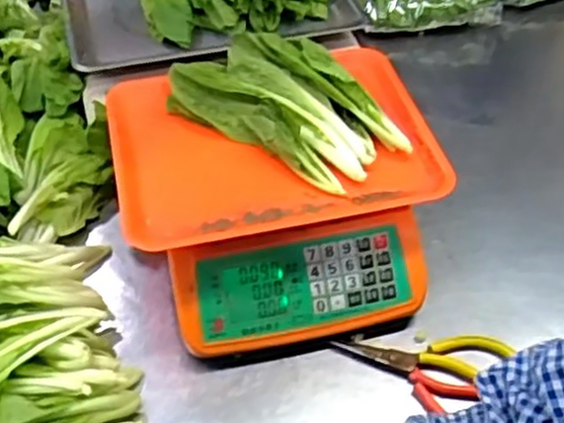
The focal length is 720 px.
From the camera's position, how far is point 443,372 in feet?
2.142

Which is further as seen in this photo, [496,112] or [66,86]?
[496,112]

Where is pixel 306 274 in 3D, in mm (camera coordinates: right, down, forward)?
(23, 58, 661)

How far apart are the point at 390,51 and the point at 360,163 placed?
0.372 m

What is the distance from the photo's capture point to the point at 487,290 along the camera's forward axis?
708 millimetres

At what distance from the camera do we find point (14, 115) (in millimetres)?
809

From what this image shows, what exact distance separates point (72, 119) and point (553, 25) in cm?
69.5

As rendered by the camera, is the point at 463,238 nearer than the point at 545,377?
No

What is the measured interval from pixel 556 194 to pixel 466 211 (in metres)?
0.127

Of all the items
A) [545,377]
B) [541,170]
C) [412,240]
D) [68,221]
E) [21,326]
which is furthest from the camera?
[541,170]

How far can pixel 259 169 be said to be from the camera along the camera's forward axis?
67.5cm

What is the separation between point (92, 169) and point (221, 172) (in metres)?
0.183

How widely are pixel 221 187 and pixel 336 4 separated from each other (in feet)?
1.050

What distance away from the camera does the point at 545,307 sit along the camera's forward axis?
0.704 m

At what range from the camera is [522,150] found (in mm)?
873

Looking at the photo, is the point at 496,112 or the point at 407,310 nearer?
the point at 407,310

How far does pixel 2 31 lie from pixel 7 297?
434 millimetres

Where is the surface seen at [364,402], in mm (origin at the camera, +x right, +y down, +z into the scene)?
(74, 170, 640)

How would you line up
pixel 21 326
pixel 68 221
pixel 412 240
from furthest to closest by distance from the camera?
1. pixel 68 221
2. pixel 412 240
3. pixel 21 326

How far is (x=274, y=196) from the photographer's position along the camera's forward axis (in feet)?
2.145

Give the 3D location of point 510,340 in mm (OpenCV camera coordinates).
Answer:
(221, 125, 695)

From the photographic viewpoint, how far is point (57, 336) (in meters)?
0.616

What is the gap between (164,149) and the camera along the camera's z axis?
698mm
